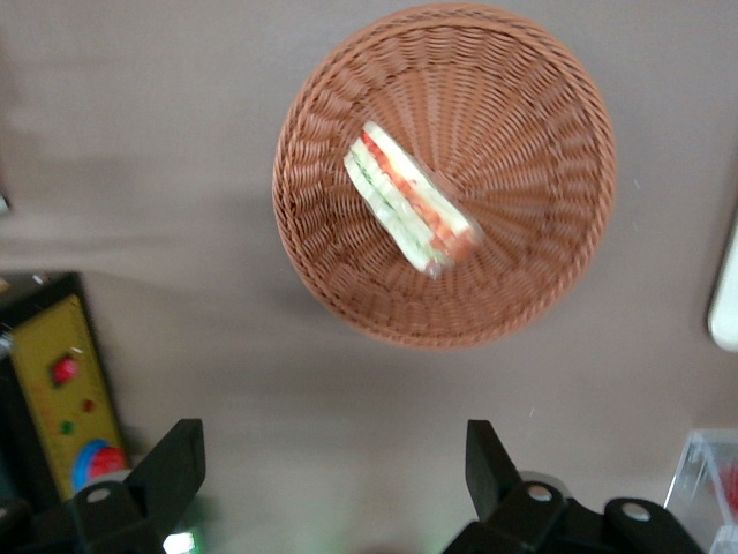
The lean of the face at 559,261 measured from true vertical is 37°.
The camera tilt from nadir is 20°.
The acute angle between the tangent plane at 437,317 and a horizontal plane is 58°.
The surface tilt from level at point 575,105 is 63°.
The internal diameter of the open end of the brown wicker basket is 27 cm.
